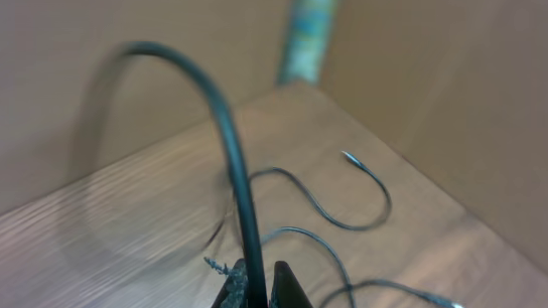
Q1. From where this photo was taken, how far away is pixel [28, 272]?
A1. 37.2 cm

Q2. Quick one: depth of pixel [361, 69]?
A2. 55.3 cm

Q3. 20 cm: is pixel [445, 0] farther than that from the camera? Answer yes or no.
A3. yes

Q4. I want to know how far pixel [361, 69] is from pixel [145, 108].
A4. 35.0 cm

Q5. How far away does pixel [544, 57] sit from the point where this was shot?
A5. 35.3 cm

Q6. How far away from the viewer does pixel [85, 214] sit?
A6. 42.4 cm

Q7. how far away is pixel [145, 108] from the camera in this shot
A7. 45.5 cm

